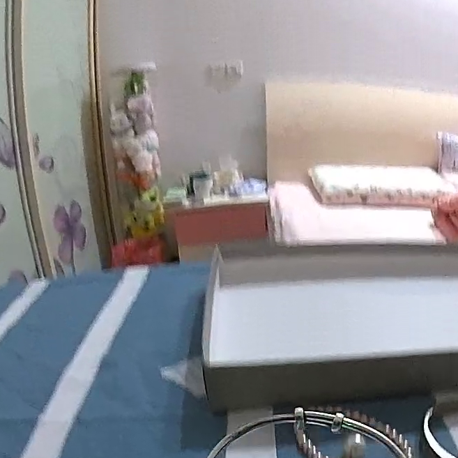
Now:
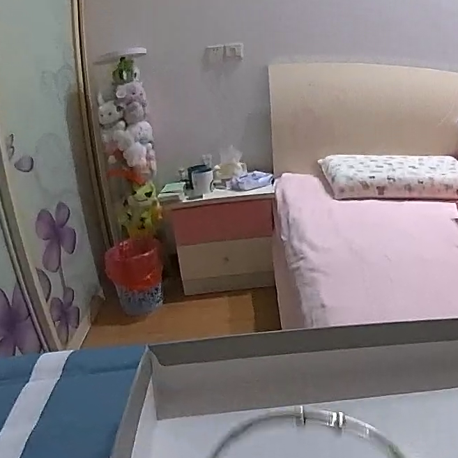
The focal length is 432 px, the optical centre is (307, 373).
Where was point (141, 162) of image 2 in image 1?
[147, 168]
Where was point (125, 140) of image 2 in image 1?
[134, 147]
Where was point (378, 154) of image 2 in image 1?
[362, 165]
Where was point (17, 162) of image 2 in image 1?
[41, 160]
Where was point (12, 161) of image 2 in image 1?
[37, 159]
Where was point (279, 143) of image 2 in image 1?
[272, 155]
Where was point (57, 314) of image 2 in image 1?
hidden
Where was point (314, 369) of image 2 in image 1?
[311, 265]
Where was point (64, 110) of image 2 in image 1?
[79, 117]
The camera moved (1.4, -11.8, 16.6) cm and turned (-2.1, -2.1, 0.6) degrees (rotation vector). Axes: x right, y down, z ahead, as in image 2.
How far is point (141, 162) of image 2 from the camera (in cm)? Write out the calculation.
Match in image 1: (147, 168)
Lens distortion: too large to triangulate
Depth ~ 161.6 cm
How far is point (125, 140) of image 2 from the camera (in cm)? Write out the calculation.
Match in image 1: (134, 147)
Lens distortion: too large to triangulate
Depth ~ 153.4 cm
